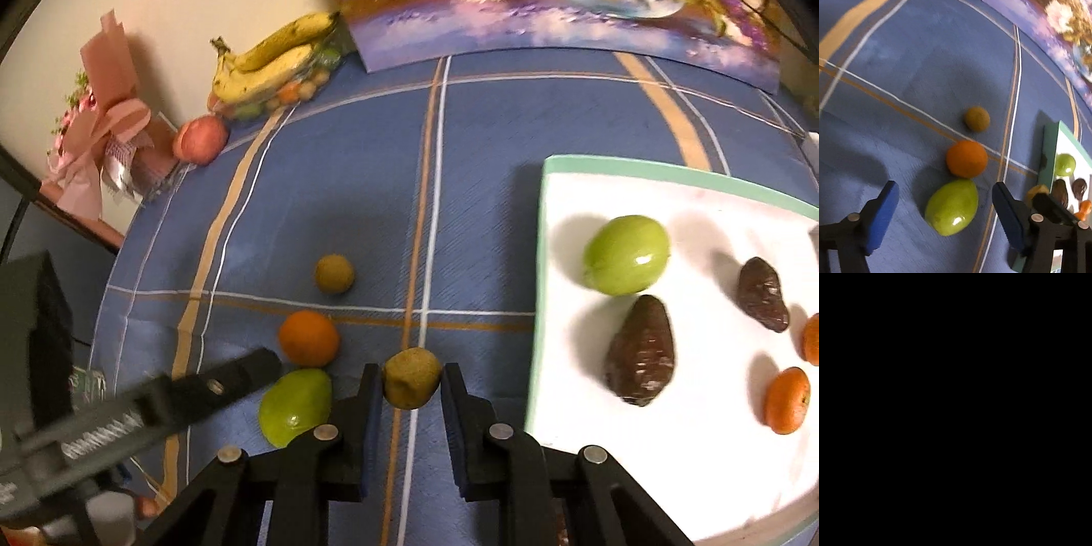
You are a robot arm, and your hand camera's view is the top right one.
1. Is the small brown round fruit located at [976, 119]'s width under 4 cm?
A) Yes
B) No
A) Yes
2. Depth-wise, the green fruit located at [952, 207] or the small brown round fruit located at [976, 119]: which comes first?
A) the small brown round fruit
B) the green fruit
B) the green fruit
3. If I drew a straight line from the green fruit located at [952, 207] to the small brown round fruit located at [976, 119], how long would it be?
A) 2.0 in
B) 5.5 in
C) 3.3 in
C) 3.3 in
